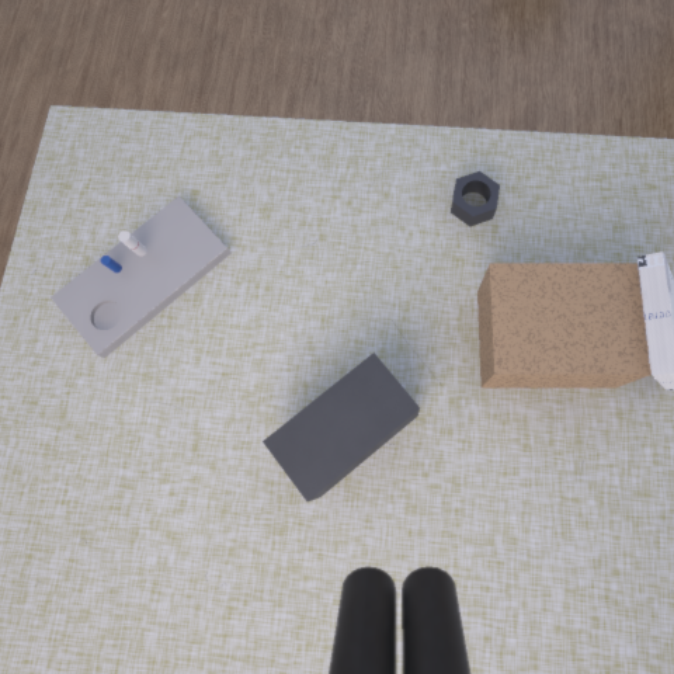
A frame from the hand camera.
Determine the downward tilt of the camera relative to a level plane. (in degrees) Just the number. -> 74
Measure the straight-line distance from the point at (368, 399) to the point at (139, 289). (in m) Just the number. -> 0.190
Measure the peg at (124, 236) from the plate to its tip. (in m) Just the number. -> 0.025
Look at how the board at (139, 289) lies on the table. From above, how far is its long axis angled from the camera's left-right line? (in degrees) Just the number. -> 42
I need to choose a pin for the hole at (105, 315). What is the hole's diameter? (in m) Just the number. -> 0.022
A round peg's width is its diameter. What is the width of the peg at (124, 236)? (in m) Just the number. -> 0.008
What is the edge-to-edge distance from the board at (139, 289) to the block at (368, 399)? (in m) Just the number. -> 0.132
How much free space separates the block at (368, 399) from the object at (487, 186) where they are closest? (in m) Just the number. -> 0.126
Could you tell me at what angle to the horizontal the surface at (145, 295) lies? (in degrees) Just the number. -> 0
